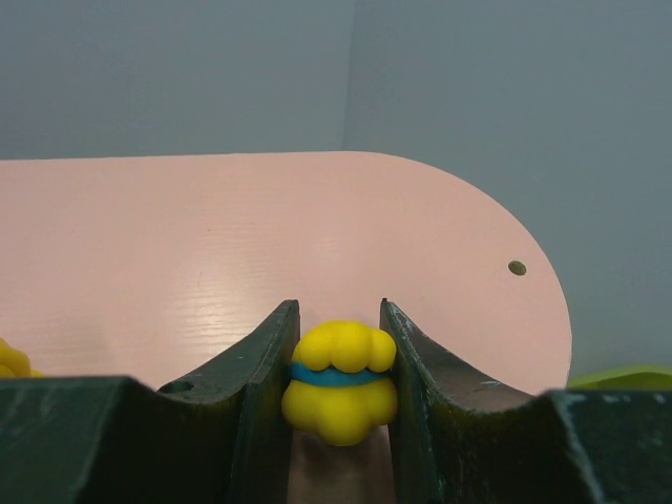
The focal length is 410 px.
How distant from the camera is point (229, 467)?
6.3cm

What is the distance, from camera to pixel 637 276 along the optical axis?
39.0 cm

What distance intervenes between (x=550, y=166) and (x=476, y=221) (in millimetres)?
263

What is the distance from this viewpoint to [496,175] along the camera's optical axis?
1.560 feet

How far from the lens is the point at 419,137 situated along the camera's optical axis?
552 mm

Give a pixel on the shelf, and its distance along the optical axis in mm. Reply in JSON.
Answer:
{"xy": [211, 242], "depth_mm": 189}

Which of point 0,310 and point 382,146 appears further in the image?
point 382,146

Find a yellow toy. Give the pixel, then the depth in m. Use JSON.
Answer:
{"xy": [338, 394], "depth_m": 0.098}

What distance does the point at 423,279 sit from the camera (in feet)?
0.594

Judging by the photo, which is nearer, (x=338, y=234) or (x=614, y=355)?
(x=338, y=234)

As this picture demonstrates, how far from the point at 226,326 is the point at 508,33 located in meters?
0.391

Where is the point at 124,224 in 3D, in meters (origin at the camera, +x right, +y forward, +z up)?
(-0.104, 0.194, 0.016)

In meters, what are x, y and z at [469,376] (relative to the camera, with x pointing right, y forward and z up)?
(0.024, 0.079, -0.022)

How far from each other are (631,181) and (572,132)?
6.7 centimetres

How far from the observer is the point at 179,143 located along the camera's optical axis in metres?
0.525

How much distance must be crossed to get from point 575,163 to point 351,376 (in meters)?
0.386

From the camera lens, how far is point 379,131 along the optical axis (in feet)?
2.021

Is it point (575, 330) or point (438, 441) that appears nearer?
point (438, 441)

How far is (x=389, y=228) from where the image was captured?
201 millimetres
